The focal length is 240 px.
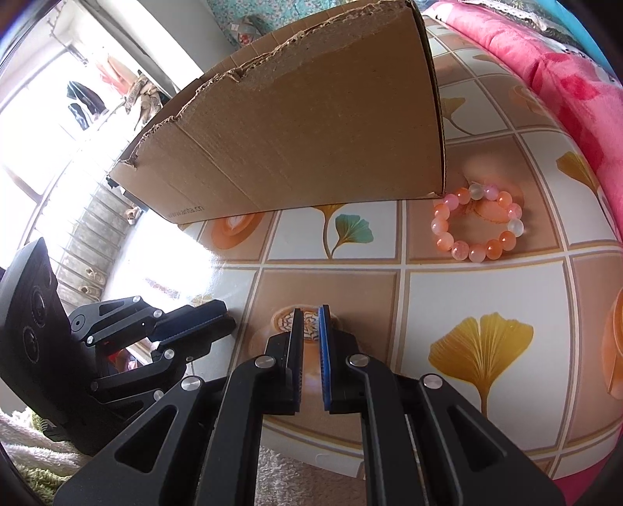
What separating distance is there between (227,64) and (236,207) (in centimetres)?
24.9

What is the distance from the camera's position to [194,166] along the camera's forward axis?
15.2 cm

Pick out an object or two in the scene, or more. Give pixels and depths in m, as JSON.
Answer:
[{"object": "box", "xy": [296, 132], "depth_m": 0.112}]

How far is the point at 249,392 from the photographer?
63mm

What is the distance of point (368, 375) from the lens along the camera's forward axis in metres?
0.071

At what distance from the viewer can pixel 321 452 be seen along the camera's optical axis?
94 millimetres

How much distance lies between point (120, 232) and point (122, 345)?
2.598 m

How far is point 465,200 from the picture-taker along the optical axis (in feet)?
0.378

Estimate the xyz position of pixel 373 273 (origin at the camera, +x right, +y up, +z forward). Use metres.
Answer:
(0.036, -0.009, 0.130)

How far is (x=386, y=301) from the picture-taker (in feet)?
0.392

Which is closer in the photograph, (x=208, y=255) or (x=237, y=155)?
(x=237, y=155)

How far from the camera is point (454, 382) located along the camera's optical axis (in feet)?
0.275

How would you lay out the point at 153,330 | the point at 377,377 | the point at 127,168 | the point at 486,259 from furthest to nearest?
the point at 127,168, the point at 153,330, the point at 486,259, the point at 377,377

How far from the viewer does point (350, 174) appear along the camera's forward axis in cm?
13.3

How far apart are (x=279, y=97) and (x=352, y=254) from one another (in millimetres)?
96

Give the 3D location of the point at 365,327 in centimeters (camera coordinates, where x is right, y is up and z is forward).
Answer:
(2.9, -3.6, 11.8)

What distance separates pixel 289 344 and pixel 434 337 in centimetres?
6.9

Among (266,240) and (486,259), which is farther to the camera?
(266,240)
